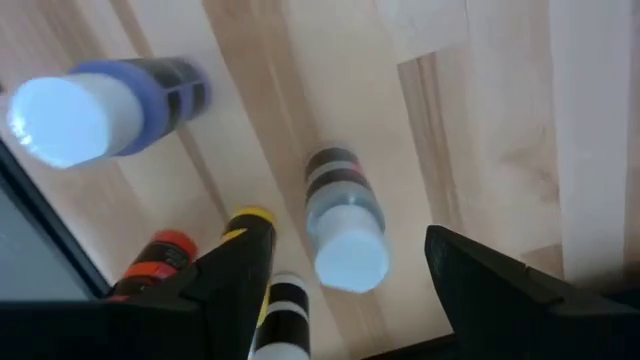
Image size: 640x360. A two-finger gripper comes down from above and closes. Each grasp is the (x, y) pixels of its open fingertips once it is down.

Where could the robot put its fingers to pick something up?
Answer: [[285, 231], [405, 202]]

